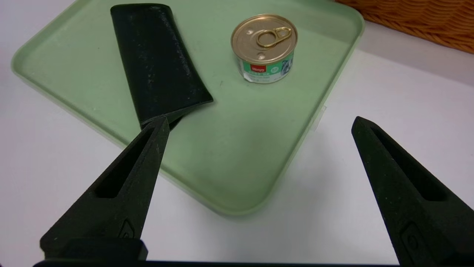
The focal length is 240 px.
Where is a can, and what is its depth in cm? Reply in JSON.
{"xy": [264, 39], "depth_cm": 24.2}
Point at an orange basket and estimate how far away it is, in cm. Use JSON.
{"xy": [437, 20], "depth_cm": 23.2}
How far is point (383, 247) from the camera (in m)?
0.181
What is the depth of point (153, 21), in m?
0.272
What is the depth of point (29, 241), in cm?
21.6
